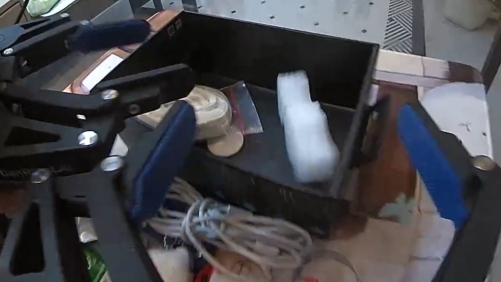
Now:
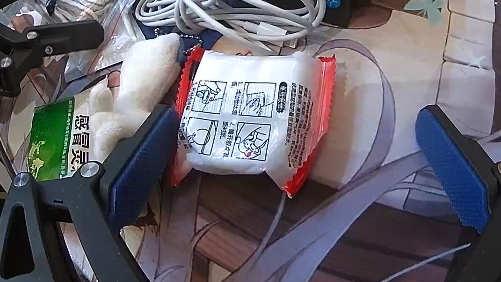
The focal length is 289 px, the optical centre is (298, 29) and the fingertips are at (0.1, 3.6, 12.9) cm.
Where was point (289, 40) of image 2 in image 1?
[280, 267]
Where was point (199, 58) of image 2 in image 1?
[208, 274]
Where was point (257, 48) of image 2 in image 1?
[253, 266]
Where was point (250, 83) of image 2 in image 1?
out of view
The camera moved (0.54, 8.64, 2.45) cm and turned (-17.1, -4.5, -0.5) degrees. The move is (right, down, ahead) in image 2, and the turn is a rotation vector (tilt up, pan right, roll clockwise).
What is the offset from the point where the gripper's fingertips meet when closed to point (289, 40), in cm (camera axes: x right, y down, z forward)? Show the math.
Match in image 1: (280, 267)
Lens distortion: too large to triangulate
Depth by eye ≈ 14.2 cm
Right of the camera = (x − centre x) × depth / focal length = (289 − 298) × 14.2 / 289 = -0.4 cm
Down from the camera = (y − centre y) × depth / focal length = (40 − 29) × 14.2 / 289 = 0.5 cm
Offset = (right, down, depth) − fingertips = (-0.4, 0.5, 14.2) − (0.1, 3.6, 12.9) = (-0.5, -3.1, 1.3) cm
Is that point where the fingertips would close? no
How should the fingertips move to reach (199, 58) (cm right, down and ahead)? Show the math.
Match in image 1: (208, 274)
Lens distortion: too large to triangulate
Depth by eye ≈ 12.8 cm
Right of the camera ≈ -4.6 cm
Down from the camera ≈ 1.3 cm
Offset = (right, down, depth) − fingertips = (-4.6, 1.3, 12.8) − (0.1, 3.6, 12.9) = (-4.7, -2.3, -0.1) cm
Is that point where the fingertips would close? no
